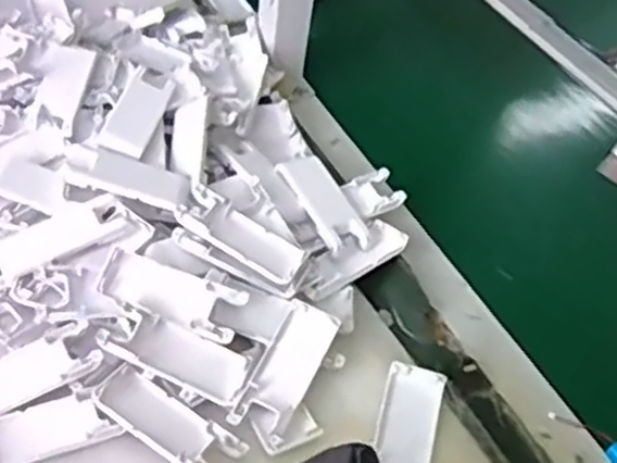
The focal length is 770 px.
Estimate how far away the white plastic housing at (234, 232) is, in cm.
60.3
